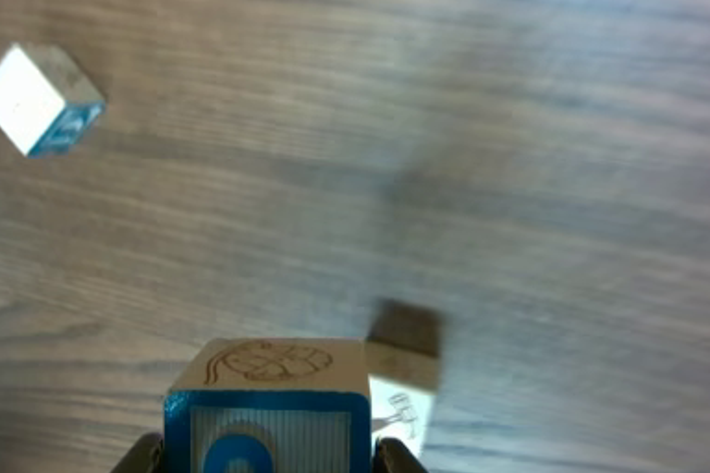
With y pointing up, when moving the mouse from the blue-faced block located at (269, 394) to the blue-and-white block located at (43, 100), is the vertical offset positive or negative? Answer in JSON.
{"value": "positive"}
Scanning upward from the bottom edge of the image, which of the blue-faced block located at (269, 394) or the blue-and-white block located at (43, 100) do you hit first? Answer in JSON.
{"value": "the blue-faced block"}
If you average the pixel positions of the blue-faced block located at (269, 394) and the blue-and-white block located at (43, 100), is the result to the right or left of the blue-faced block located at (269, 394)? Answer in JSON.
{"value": "left"}
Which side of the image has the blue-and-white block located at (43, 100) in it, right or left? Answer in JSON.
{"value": "left"}
